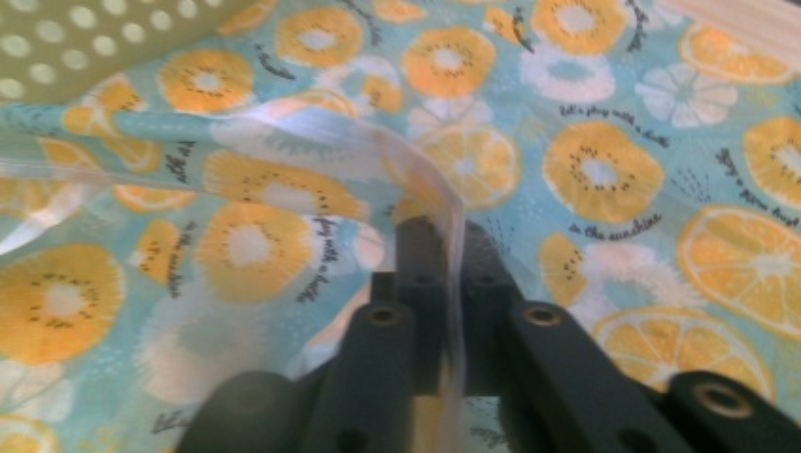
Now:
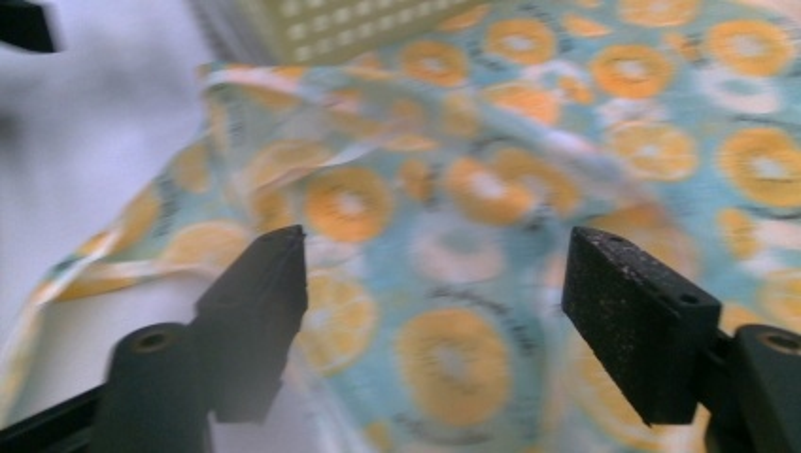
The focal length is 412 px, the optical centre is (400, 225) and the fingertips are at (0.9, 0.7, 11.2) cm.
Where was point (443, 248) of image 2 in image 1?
[180, 351]
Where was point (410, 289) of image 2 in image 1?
[123, 426]
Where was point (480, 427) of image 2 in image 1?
out of view
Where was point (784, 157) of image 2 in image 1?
[618, 156]
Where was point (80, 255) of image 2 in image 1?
out of view
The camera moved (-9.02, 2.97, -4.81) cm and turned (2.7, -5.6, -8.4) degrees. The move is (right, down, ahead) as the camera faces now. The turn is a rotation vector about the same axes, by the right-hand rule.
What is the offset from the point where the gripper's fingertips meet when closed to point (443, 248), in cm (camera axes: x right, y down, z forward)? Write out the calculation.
In image 1: (180, 351)
Lens distortion: small
With the camera's turn undone = (180, 351) rotated by (-2.7, 5.6, 8.4) degrees = (210, 336)
Parallax in x = 210 - 443 = -233 px
Pixels from centre = 210 - 400 = -190 px
Depth = (focal length * move right - pixels from centre * move ahead) / parallax = (412 * (-9.02) - (-190) * (-4.81)) / (-233) = (-3716.24 - 913.9) / (-233) = -4630.14 / (-233) = 19.9 cm
Right of the camera = (x - centre x) * depth / focal length = (443 - 400) * 19.9 / 412 = 2.1 cm
Down from the camera = (y - centre y) * depth / focal length = (248 - 225) * 19.9 / 412 = 1.1 cm
Offset = (right, down, depth) - fingertips = (2.1, 1.1, 19.9) - (0.9, 0.7, 11.2) = (1.2, 0.4, 8.7) cm
Between the fingers? no
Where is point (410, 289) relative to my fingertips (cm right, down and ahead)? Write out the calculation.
In image 1: (123, 426)
Lens distortion: small
With the camera's turn undone = (123, 426) rotated by (-2.7, 5.6, 8.4) degrees = (147, 399)
Parallax in x = 147 - 410 = -263 px
Pixels from centre = 147 - 400 = -253 px
Depth = (focal length * move right - pixels from centre * move ahead) / parallax = (412 * (-9.02) - (-253) * (-4.81)) / (-263) = (-3716.24 - 1216.93) / (-263) = -4933.17 / (-263) = 18.8 cm
Right of the camera = (x - centre x) * depth / focal length = (410 - 400) * 18.8 / 412 = 0.5 cm
Down from the camera = (y - centre y) * depth / focal length = (289 - 225) * 18.8 / 412 = 2.9 cm
Offset = (right, down, depth) - fingertips = (0.5, 2.9, 18.8) - (0.9, 0.7, 11.2) = (-0.4, 2.2, 7.6) cm
Between the fingers? no
